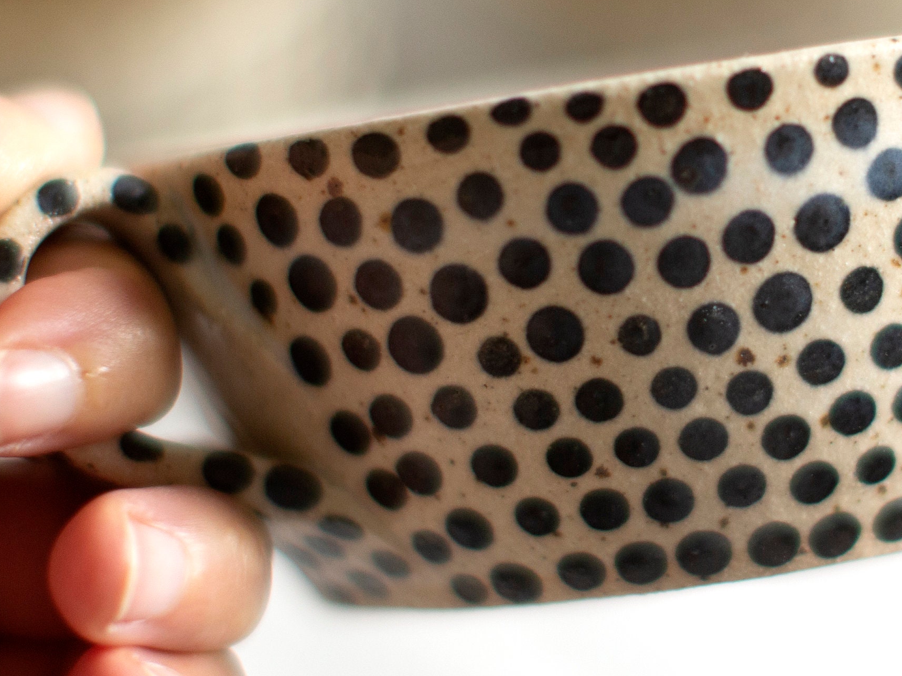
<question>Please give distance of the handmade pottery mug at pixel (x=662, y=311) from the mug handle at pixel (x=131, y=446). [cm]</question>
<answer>about 7 centimeters</answer>
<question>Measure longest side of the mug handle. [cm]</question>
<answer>about 5 centimeters</answer>
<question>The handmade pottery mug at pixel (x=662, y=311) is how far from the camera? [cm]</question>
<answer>about 22 centimeters</answer>
